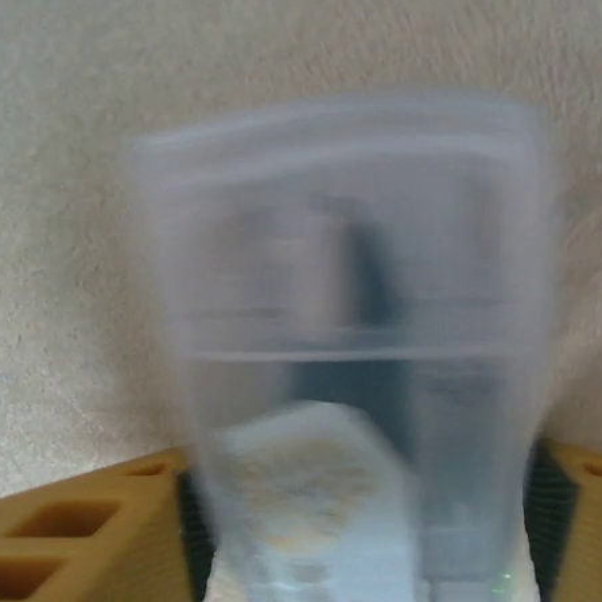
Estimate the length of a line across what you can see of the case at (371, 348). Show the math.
Physical span ≈ 5.6 cm
Edges: (163, 348), (547, 348)
Span in the image = 547 - 163 = 384 px
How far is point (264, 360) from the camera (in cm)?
7.3
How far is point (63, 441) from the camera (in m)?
0.092
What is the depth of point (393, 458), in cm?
7.5
